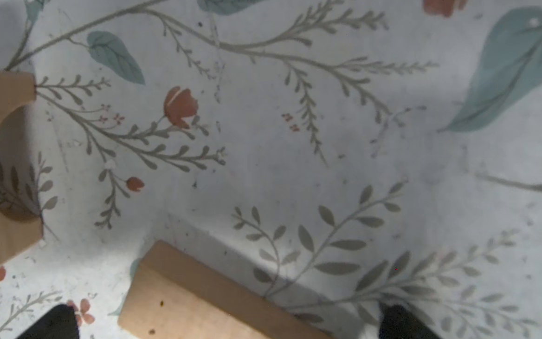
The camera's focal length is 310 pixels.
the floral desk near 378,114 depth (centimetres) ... 9.2
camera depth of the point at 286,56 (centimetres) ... 9.0
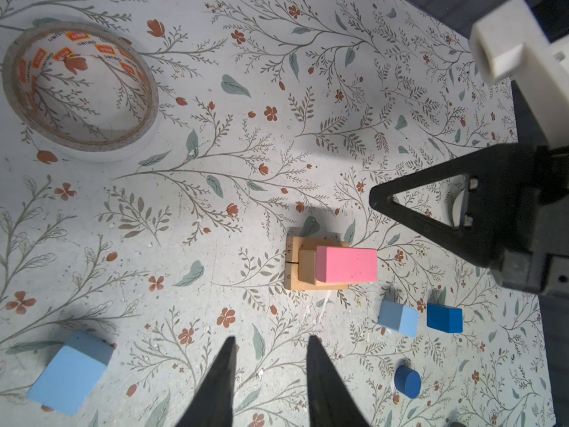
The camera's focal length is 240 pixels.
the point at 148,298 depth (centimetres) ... 19.0
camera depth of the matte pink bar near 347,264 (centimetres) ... 21.6
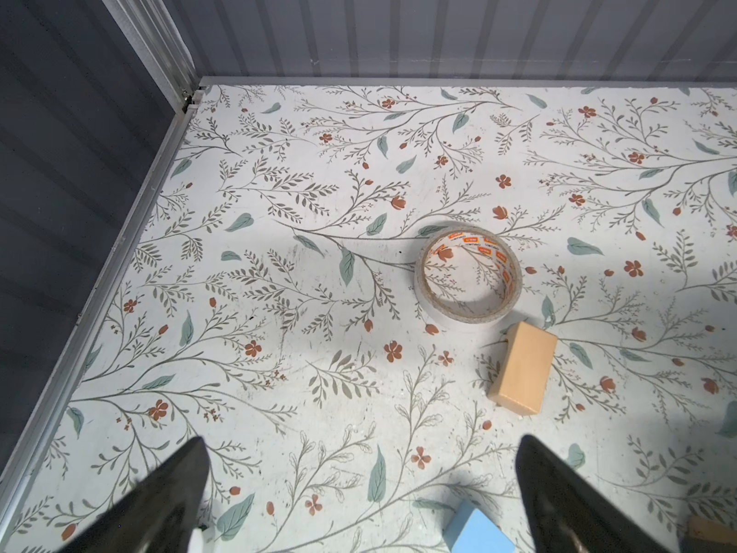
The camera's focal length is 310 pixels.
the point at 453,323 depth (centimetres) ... 26.4
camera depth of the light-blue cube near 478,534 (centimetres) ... 19.8
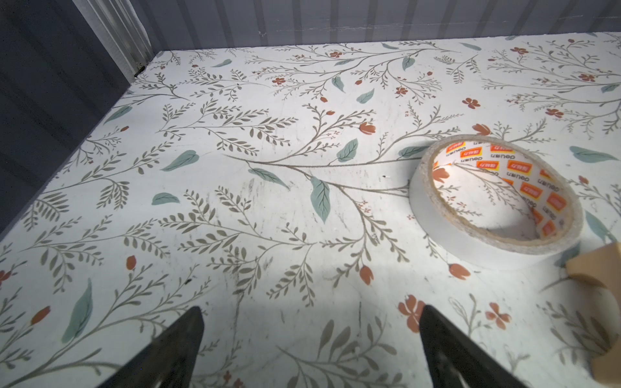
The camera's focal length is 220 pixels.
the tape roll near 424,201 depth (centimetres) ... 14.3
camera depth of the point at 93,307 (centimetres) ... 13.2
